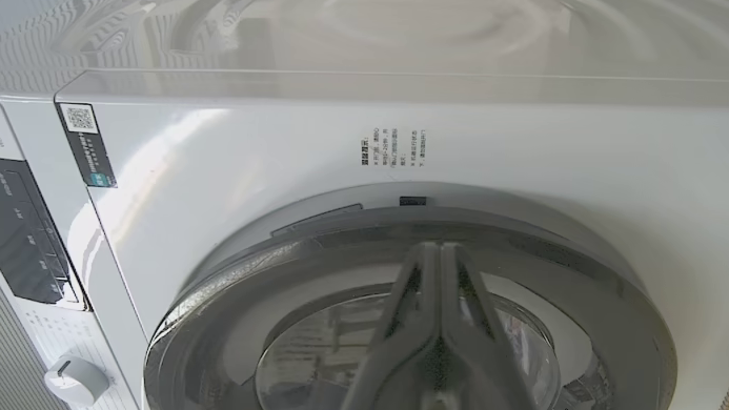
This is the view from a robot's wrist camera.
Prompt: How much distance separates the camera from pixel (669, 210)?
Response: 0.346 m

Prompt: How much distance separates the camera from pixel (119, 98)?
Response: 0.335 m

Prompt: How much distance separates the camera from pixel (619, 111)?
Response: 0.306 m

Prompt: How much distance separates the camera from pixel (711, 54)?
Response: 0.377 m

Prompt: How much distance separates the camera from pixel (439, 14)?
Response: 0.478 m

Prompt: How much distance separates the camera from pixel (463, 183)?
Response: 0.349 m

